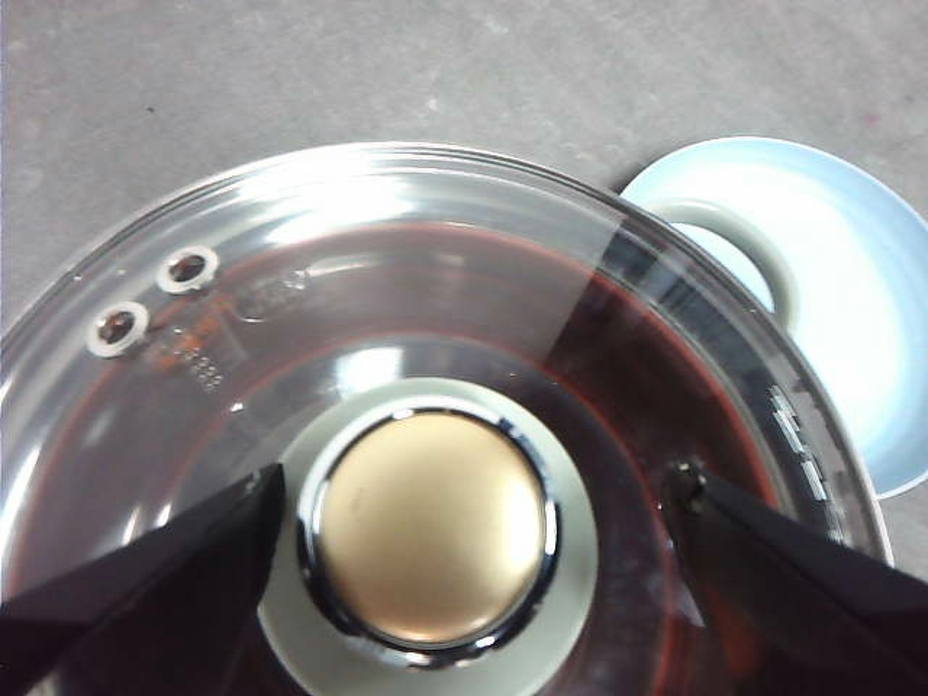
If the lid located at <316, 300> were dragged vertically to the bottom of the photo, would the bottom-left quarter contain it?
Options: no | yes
yes
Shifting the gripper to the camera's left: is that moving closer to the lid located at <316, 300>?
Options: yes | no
yes
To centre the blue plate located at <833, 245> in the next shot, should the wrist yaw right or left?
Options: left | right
right
